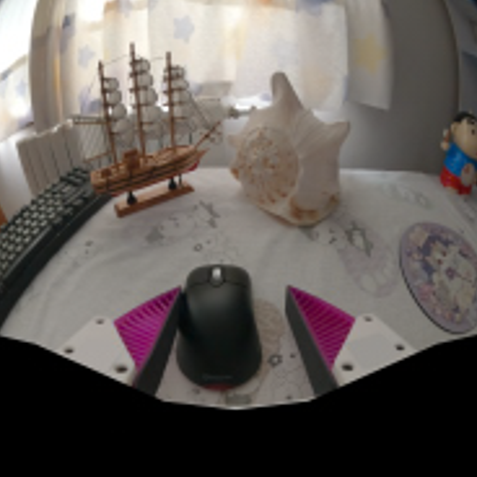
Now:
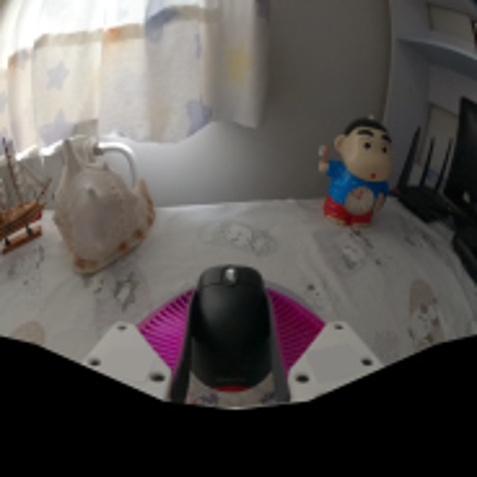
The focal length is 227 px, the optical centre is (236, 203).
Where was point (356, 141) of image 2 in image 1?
[466, 127]
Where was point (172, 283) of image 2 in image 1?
[391, 228]
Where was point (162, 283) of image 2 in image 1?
[384, 229]
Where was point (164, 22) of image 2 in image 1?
[322, 1]
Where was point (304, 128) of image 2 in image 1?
[410, 115]
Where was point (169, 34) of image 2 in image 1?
[329, 13]
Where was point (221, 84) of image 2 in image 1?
[355, 67]
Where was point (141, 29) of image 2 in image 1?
[290, 2]
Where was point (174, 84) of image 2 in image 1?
[336, 58]
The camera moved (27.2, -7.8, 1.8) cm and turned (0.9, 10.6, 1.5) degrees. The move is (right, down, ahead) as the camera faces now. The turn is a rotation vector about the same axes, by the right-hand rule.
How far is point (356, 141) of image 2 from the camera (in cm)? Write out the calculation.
In image 1: (466, 127)
Lens distortion: too large to triangulate
Depth by eye ~ 35.8 cm
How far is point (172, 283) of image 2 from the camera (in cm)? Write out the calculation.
In image 1: (391, 228)
Lens distortion: too large to triangulate
Depth by eye ~ 30.2 cm
